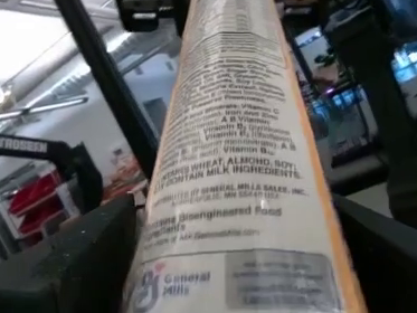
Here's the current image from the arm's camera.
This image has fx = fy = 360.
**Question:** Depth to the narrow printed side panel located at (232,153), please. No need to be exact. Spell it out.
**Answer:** Eighty-two millimetres.

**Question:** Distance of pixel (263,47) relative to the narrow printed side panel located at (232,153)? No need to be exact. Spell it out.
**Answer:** Forty-seven millimetres.

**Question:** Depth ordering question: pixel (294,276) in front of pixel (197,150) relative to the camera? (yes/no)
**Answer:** Yes.

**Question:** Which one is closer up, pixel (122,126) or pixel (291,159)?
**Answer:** Pixel (291,159).

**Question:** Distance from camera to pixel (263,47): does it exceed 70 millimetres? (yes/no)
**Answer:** Yes.

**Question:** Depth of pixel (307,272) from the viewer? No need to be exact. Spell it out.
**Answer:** Sixty-five millimetres.

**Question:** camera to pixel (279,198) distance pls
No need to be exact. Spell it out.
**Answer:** Seventy-four millimetres.

